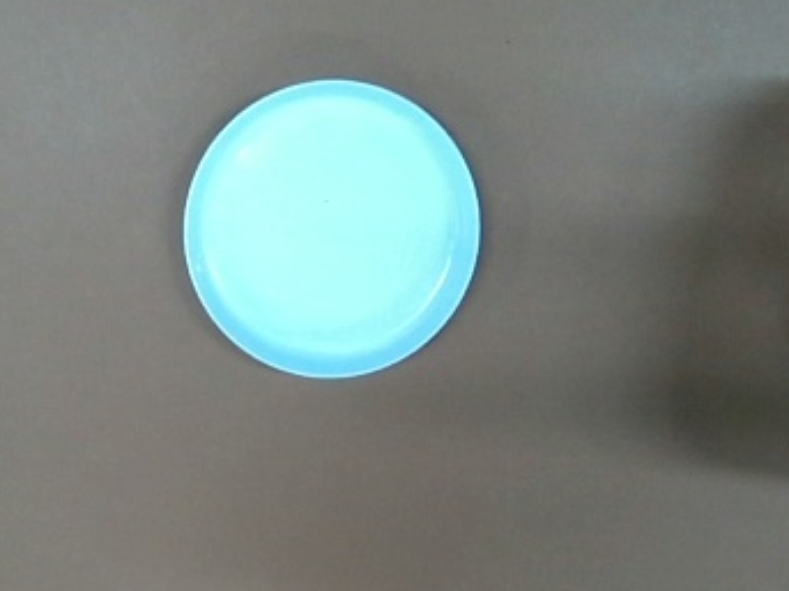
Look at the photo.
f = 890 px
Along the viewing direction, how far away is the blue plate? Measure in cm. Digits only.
56.6
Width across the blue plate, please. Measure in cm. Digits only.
18.5
